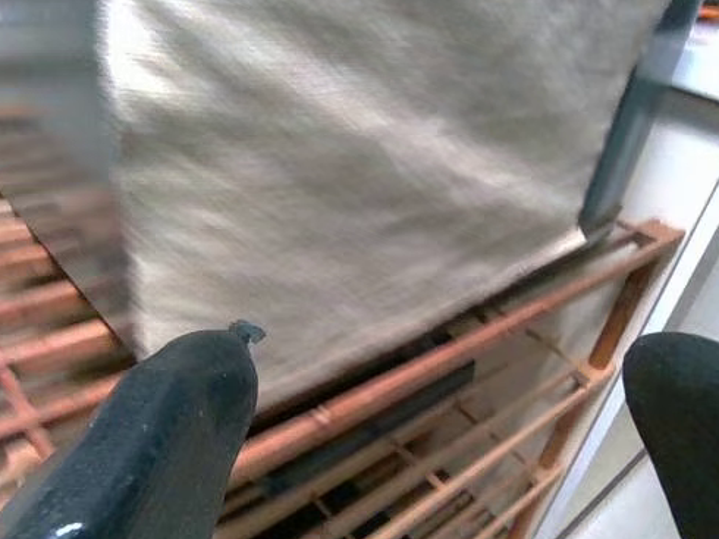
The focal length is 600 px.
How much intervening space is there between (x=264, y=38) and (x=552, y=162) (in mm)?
198

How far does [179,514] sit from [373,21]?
0.563 feet

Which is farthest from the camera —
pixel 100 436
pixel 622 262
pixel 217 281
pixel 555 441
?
pixel 555 441

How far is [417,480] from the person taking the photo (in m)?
0.488

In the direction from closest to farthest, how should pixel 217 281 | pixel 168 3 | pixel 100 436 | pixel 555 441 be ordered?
pixel 100 436
pixel 168 3
pixel 217 281
pixel 555 441

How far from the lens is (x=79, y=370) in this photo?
0.303 metres

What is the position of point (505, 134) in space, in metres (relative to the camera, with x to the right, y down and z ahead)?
(0.069, -0.063, 0.281)

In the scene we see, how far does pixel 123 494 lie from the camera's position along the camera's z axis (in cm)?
5.9

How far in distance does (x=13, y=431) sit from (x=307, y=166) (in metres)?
0.173

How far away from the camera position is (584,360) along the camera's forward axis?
2.194 ft

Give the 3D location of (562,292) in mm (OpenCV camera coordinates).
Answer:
(148, 17, 427)

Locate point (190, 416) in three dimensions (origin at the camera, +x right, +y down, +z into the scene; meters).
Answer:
(-0.021, 0.018, 0.074)

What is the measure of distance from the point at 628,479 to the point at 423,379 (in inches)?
32.42

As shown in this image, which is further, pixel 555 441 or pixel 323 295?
pixel 555 441

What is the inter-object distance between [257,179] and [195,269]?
4.2 centimetres

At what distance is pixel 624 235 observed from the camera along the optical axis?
536 mm

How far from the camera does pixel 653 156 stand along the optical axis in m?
0.560

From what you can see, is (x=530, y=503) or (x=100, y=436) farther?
(x=530, y=503)

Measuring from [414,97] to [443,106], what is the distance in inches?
0.72

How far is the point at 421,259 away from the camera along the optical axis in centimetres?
29.1

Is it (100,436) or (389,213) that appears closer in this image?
(100,436)

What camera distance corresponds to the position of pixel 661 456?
3.45 inches

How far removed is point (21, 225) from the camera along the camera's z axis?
390 millimetres
